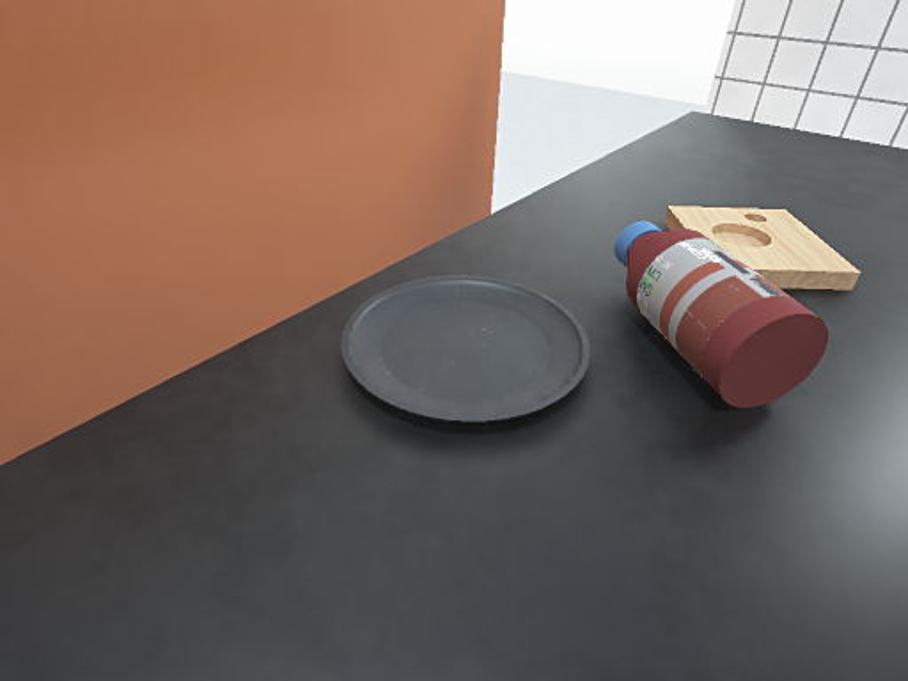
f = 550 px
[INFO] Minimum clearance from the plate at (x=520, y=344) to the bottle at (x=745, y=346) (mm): 35
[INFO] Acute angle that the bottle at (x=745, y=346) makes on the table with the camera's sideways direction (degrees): 76
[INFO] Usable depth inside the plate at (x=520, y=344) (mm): 7
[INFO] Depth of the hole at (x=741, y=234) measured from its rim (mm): 7
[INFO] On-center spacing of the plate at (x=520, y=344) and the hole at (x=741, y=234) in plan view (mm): 238
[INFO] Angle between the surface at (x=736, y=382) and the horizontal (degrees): 90
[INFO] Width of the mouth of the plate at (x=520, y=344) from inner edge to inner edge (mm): 124
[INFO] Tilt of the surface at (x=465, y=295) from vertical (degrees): 76
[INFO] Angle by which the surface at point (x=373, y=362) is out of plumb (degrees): 74
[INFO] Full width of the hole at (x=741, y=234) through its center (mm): 40
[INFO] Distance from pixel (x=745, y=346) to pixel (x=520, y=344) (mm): 109
